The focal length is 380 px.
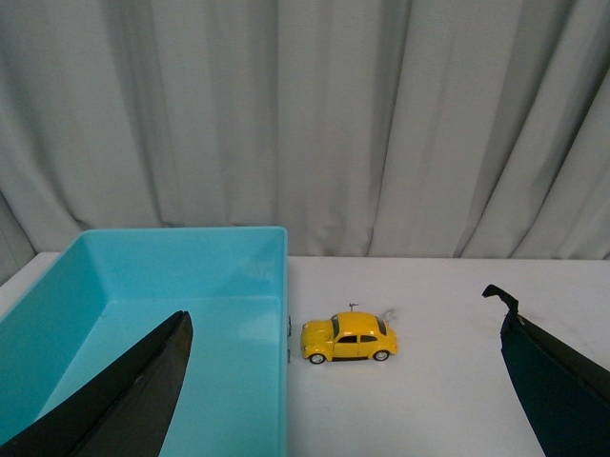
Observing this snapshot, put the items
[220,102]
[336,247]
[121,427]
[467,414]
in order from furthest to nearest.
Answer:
[336,247] → [220,102] → [467,414] → [121,427]

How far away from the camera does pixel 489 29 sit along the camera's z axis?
0.389m

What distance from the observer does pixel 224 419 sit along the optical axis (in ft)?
1.147

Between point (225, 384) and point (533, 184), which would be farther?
point (533, 184)

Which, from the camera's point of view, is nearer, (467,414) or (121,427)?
(121,427)

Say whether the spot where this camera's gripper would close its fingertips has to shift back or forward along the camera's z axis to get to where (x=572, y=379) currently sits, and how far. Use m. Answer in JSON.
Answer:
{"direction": "back", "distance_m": 0.027}

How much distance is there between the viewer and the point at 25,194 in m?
0.508

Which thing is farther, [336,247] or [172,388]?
[336,247]

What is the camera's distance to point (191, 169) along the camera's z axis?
48.4 cm

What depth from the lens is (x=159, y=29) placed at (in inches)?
15.41

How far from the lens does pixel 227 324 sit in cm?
45.3

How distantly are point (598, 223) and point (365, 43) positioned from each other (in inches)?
16.68

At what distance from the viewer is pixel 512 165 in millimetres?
481

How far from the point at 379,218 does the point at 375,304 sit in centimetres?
11.9

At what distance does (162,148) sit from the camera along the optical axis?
480mm

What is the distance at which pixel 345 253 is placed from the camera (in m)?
0.578

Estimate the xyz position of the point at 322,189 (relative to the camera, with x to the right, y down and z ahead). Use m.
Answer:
(0.024, -0.058, 0.502)

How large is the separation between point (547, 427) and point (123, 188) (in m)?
0.518

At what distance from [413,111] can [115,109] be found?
34.1cm

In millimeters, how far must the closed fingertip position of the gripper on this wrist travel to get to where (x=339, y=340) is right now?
308

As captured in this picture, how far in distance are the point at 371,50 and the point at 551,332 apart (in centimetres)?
39.4

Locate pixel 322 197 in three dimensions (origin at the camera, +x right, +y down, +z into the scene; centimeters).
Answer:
(2.4, -4.9, 50.9)

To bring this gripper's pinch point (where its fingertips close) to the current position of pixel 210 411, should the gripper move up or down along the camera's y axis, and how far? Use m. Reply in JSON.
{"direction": "down", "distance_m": 0.146}

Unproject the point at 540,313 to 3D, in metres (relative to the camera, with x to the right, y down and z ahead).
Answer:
(0.302, 0.102, 0.482)

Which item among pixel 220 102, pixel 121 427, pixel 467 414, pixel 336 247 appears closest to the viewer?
pixel 121 427

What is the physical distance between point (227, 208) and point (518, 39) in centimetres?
39.8

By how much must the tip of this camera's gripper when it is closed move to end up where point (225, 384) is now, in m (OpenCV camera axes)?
(-0.089, 0.130, 0.280)
